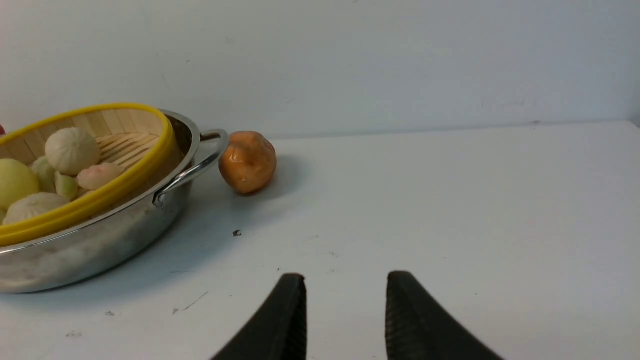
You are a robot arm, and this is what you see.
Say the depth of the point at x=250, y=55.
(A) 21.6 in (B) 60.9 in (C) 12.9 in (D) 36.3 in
A
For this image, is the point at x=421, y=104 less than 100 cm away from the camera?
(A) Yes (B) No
A
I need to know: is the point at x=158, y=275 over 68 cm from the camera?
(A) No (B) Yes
A
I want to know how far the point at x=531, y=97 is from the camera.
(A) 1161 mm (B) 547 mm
B
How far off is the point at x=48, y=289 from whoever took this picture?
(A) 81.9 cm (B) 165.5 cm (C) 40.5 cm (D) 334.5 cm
C
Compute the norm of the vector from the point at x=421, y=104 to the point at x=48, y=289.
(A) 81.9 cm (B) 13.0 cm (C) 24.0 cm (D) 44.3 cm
D
